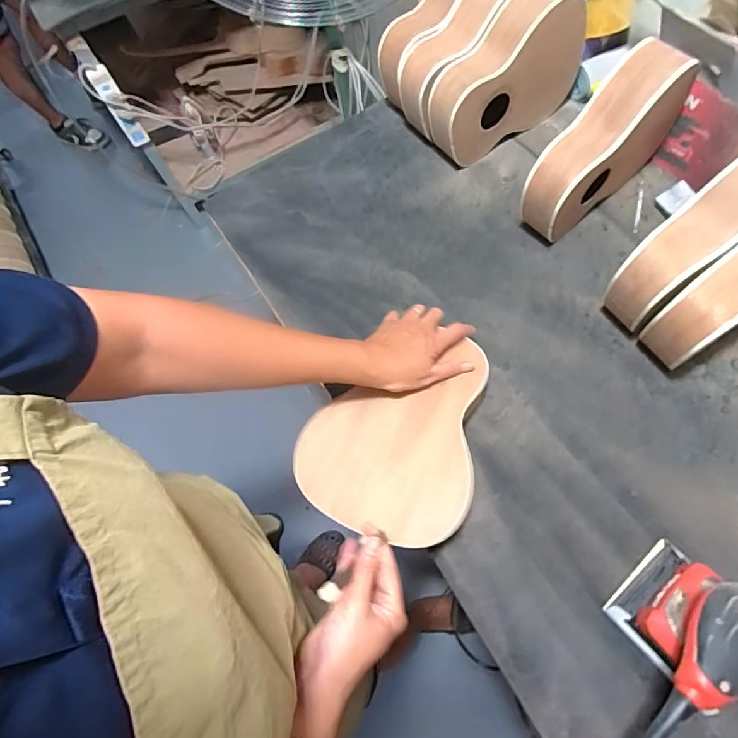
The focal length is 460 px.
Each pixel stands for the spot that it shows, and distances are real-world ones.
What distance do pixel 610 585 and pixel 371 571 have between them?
0.29m

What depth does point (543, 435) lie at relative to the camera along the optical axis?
591 millimetres

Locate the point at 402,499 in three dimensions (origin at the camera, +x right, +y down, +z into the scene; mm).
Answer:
(40, 145, 516)

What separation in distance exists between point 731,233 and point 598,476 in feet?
1.06

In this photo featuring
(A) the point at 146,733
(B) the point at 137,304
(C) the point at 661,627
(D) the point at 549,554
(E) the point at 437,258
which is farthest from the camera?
(E) the point at 437,258

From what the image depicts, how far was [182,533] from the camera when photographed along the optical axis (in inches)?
10.08

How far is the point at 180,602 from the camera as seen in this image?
0.23 metres

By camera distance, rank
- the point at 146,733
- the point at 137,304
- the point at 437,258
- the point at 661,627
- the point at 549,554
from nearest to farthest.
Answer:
the point at 146,733, the point at 137,304, the point at 661,627, the point at 549,554, the point at 437,258

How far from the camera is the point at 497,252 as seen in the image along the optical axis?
702 millimetres

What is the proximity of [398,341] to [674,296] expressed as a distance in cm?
32.0

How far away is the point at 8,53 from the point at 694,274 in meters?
2.30

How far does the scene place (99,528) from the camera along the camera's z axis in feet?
0.72

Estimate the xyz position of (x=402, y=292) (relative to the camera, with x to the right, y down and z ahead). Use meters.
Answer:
(0.055, -0.117, 0.695)

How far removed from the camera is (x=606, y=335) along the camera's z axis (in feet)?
2.07

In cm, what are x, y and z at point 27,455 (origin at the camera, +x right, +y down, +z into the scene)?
(-15.0, 3.8, 21.5)

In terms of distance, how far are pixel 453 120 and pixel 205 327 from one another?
0.51 metres

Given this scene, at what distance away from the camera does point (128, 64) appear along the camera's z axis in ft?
5.43

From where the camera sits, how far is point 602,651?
49.7 centimetres

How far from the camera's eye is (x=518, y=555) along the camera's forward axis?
54.0 centimetres

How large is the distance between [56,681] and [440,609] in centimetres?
116.5

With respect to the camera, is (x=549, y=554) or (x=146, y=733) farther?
(x=549, y=554)

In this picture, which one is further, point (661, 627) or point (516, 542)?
point (516, 542)

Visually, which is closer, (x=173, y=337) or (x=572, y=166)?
(x=173, y=337)
